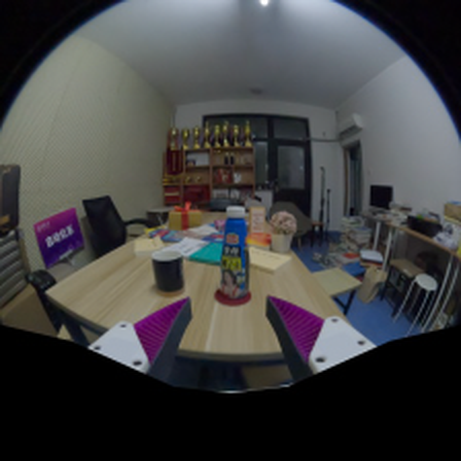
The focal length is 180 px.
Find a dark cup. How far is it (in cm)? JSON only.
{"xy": [169, 270], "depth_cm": 40.2}
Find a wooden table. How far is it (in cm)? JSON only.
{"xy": [124, 289], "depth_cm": 41.7}
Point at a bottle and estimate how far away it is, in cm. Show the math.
Location: (235, 256)
Edge pixels: (233, 206), (233, 299)
Size in the image = 299 - 206 = 93 px
Physical size ≈ 21.7 cm
Depth = focal length × physical size / size in the image = 180 × 21.7 / 93 = 42.0 cm
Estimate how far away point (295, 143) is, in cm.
333.5
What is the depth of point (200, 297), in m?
0.422
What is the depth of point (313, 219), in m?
3.704
